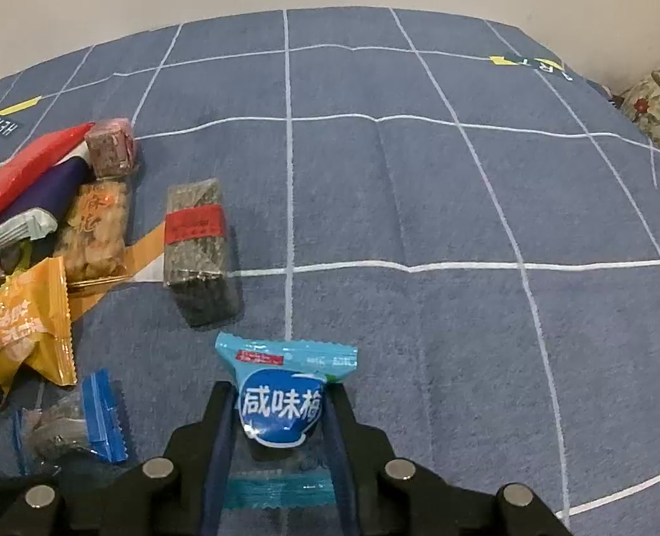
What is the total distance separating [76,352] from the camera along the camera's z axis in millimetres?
165

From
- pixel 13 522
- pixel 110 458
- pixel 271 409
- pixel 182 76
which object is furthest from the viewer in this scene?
pixel 182 76

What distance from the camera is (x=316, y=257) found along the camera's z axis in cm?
19.7

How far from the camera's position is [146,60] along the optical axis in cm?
34.4

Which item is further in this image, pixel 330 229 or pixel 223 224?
pixel 330 229

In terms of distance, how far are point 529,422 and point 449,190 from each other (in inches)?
5.42

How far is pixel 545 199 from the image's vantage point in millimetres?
226

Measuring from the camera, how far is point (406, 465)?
7.9 cm

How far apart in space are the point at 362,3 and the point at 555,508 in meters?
0.504

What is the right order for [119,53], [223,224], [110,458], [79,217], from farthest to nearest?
[119,53] > [79,217] > [223,224] > [110,458]

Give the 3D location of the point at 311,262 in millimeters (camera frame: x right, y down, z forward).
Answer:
(-9, -3, 196)

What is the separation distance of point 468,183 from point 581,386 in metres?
0.135

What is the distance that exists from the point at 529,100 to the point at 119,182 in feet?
1.090

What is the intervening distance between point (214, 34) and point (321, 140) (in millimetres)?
240

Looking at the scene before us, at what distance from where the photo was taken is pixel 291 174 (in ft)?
0.760

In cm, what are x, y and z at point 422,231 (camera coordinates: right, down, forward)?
(5.0, -2.0, 20.8)

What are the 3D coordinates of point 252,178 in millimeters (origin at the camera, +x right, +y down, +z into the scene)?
(-46, -54, 230)

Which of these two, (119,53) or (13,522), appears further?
(119,53)

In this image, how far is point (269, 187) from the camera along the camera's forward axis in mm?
225

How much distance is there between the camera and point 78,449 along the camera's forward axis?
0.424ft

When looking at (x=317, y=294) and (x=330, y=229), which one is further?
(x=330, y=229)

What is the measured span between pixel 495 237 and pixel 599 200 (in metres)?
0.107

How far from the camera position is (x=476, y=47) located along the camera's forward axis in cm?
35.2
